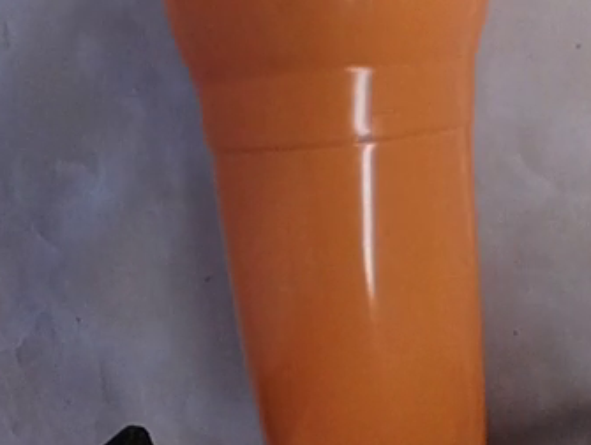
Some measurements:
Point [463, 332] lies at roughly 7.9 cm from the camera.
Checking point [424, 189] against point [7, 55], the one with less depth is point [424, 189].
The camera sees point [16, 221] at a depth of 14.4 cm.
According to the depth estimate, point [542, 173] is 9.5 cm from the camera.
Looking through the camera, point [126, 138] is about 12.5 cm away.
